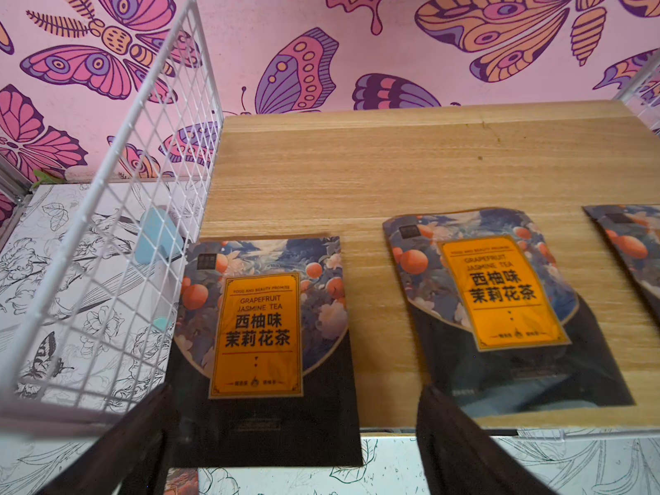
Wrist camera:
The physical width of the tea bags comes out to 7.6 cm.
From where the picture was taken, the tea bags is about 12.7 cm away.
